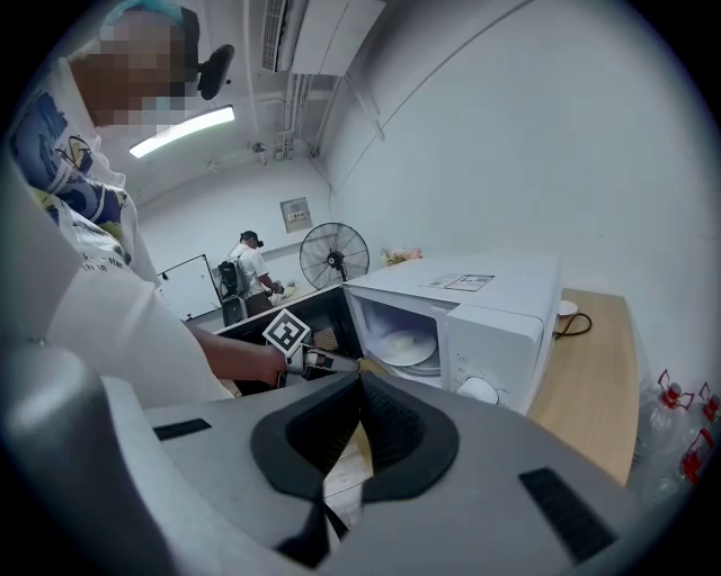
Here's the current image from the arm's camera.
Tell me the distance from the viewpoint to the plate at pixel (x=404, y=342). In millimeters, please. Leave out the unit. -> 418
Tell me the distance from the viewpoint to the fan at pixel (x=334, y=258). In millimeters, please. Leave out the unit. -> 1794
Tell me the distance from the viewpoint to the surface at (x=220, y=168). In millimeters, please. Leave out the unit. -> 1956
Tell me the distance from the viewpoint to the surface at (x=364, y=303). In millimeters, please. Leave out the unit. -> 463
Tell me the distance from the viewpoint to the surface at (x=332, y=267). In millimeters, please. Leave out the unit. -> 1814
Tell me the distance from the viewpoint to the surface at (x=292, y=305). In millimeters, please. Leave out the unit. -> 410
